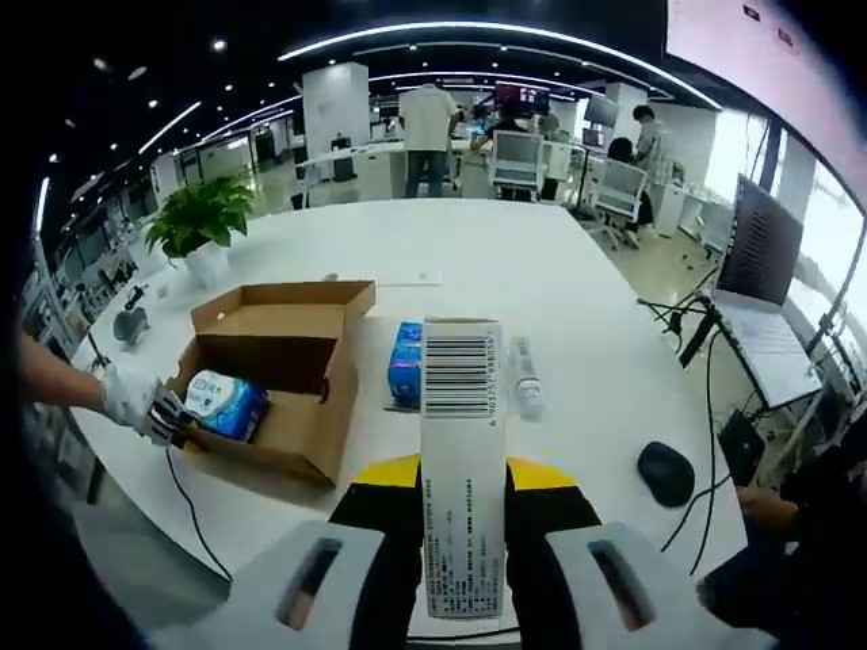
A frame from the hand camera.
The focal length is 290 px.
Operator: Which of these is closer to the viewer: the barcode or the black mouse?
Robot: The barcode
Operator: what depth is the blue tissue pack at [404, 366] at
Roughly is fine.
Robot: ~33 cm
Operator: Determine whether the barcode is narrower than 4 cm. (Y/N)
Robot: Y
Operator: Let me know the depth of the barcoded carton. Roughly is fine.
Robot: ~10 cm
